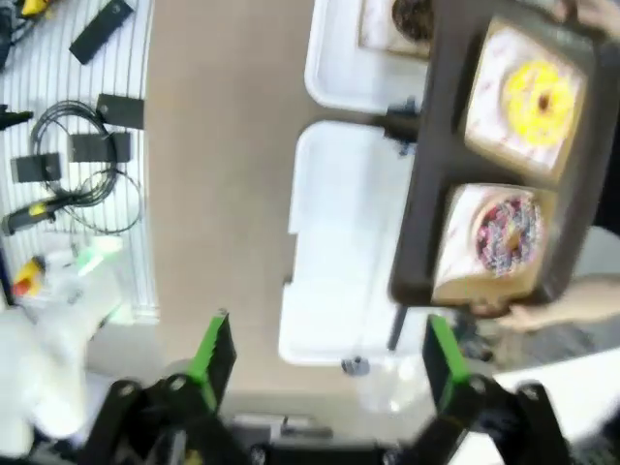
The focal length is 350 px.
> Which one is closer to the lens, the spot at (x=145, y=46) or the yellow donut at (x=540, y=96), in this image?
The yellow donut at (x=540, y=96).
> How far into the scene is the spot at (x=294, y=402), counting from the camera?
176.4 cm.
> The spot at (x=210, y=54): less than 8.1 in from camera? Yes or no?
No.
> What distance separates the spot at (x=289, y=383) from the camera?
71.7 cm.
